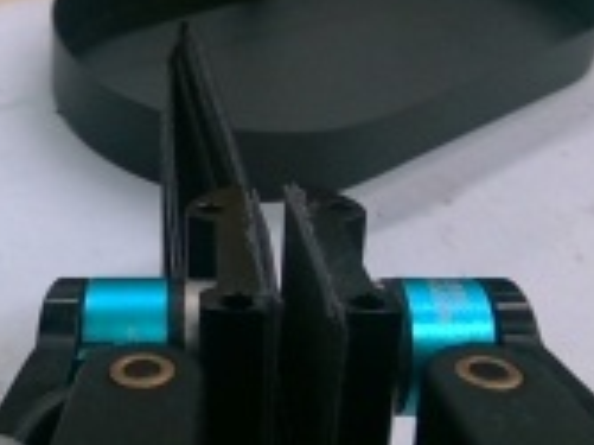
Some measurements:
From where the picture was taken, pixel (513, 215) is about 30 cm away.
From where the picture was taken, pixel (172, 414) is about 7 cm away.
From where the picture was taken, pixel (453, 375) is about 8 cm away.
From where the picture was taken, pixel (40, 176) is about 27 cm away.
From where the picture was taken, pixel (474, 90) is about 32 cm away.
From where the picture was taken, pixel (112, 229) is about 25 cm away.
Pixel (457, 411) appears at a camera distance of 7 cm.
